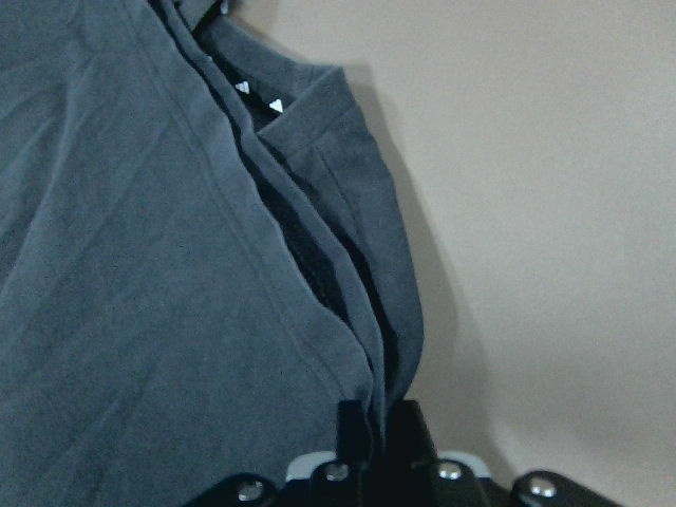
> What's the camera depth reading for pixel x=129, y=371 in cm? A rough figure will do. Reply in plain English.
Somewhere near 19 cm.
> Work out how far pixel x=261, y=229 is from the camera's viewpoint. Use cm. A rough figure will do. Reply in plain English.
Roughly 18 cm from the viewpoint.
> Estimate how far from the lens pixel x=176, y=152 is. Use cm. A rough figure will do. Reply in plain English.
Estimated at 20 cm.
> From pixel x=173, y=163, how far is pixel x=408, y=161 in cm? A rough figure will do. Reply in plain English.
Close to 9 cm.
